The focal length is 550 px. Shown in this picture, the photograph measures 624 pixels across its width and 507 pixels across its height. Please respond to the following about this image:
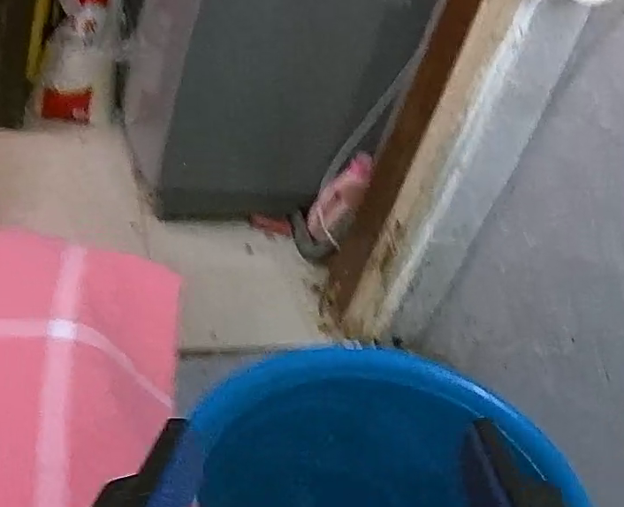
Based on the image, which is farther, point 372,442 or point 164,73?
point 164,73

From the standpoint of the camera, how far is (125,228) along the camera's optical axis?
3.615 feet

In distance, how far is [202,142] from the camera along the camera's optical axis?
106.3 cm

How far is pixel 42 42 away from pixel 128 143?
41.0 cm

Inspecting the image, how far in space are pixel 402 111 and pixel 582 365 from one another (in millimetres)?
494

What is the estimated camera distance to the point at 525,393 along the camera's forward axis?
0.79 metres

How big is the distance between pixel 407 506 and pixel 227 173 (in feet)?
2.79

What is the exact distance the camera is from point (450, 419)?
378 mm

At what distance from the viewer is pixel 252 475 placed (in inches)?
15.16

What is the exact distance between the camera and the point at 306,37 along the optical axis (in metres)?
1.00

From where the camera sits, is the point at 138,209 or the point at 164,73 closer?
the point at 164,73

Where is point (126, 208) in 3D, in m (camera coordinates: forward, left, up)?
(1.164, 0.413, 0.105)

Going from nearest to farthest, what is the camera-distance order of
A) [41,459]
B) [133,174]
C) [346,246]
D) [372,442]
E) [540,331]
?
[41,459], [372,442], [540,331], [346,246], [133,174]

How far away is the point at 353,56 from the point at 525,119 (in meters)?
0.42

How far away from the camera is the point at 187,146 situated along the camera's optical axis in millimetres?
1054

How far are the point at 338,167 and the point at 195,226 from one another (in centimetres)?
34.3

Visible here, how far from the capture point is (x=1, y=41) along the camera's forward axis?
1.16 meters

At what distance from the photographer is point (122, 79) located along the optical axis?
4.699 ft

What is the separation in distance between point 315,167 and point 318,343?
1.359ft

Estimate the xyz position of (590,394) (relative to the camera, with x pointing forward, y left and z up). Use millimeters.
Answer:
(672, -392, -193)

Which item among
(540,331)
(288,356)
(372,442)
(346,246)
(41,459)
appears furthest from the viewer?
(346,246)

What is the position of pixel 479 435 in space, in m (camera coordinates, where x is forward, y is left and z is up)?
(0.103, -0.034, -0.037)

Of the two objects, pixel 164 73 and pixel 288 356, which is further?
pixel 164 73
